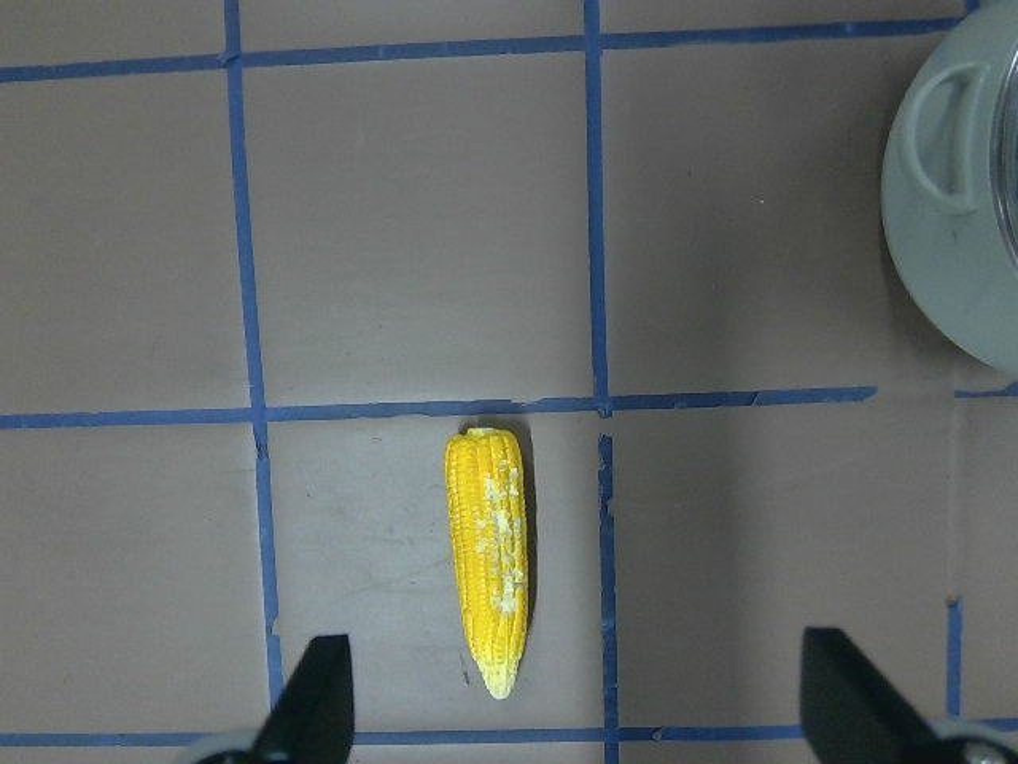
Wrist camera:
- which way does the pot handle move in the image to get to the corn, up or down?
A: up B: down
- B
- If the corn stays put, which way does the pot handle go to reach it, right or left?
A: right B: left
- B
- Considering only width, is the corn too wide to pass between fingers opened to 6 centimeters?
A: Yes B: No
- B
